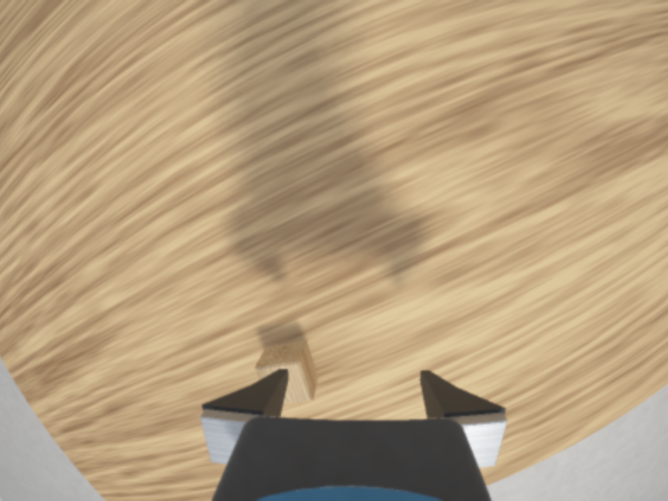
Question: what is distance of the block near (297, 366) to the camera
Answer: 206 millimeters

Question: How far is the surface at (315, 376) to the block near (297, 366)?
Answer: 30 millimeters

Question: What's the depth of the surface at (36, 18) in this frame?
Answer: 195 millimeters

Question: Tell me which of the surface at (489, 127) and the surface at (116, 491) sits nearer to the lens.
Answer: the surface at (489, 127)

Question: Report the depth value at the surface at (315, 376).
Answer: 230 millimeters

